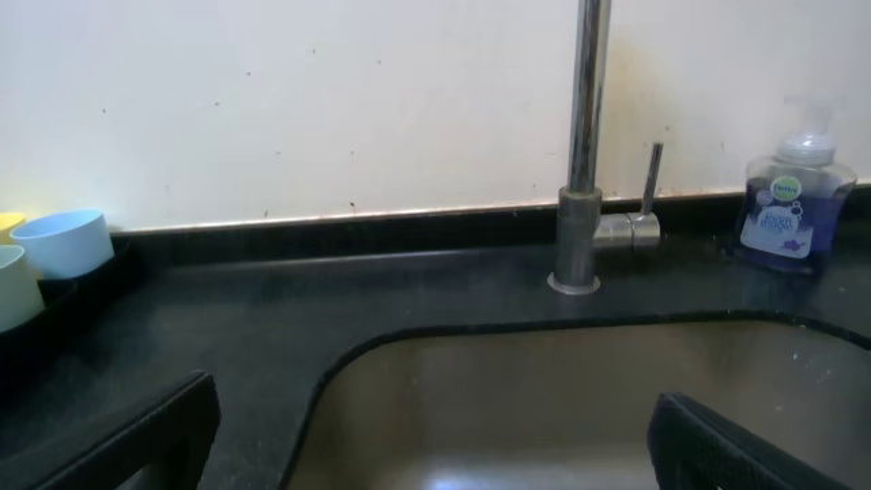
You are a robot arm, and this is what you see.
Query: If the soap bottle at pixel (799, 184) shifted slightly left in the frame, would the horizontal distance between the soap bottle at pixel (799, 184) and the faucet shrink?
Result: yes
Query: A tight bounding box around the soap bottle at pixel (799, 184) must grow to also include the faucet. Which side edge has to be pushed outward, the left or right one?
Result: left
